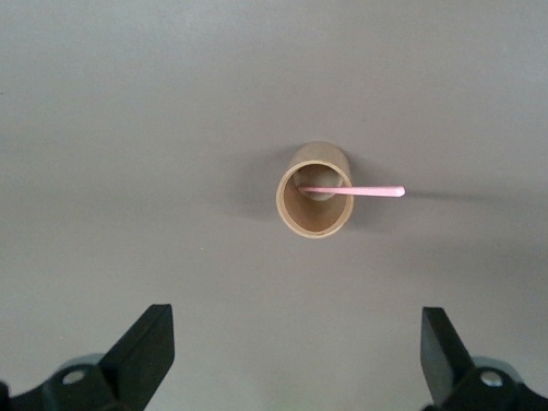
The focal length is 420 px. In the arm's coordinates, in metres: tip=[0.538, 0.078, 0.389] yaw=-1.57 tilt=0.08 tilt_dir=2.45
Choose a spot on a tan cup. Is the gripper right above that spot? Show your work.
Tan cup: at (316, 215)
Where the gripper would land: (333, 153)
Gap right in the picture ≈ -0.019 m
Gap up in the picture ≈ -0.061 m
Picture right, in the arm's axes = (cos(yaw), sin(yaw)) = (cos(-1.57), sin(-1.57)) = (0.001, -1.000)
Picture up, in the arm's axes = (-sin(yaw), cos(yaw)) = (1.000, 0.001)
Move = gap right × picture right + gap up × picture up = -0.019 × (0.001, -1.000) + (-0.061) × (1.000, 0.001) = (-0.061, 0.019) m
Goal = tip + move = (0.538, 0.078) + (-0.061, 0.019) = (0.477, 0.097) m
Distance to move = √((-0.061)² + 0.019²) = 0.064 m
Lined up (within 0.02 m)? 0.064 ≥ 0.02, so no
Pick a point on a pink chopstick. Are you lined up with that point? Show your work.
Pink chopstick: at (344, 190)
Where the gripper would land: (333, 153)
Gap right in the picture ≈ 0.015 m
Gap up in the picture ≈ -0.018 m
Picture right, in the arm's axes = (cos(yaw), sin(yaw)) = (cos(-1.57), sin(-1.57)) = (0.001, -1.000)
Picture up, in the arm's axes = (-sin(yaw), cos(yaw)) = (1.000, 0.001)
Move = gap right × picture right + gap up × picture up = 0.015 × (0.001, -1.000) + (-0.018) × (1.000, 0.001) = (-0.018, -0.015) m
Goal = tip + move = (0.538, 0.078) + (-0.018, -0.015) = (0.520, 0.063) m
Distance to move = √((-0.018)² + (-0.015)²) = 0.023 m
Lined up (within 0.02 m)? 0.023 ≥ 0.02, so no
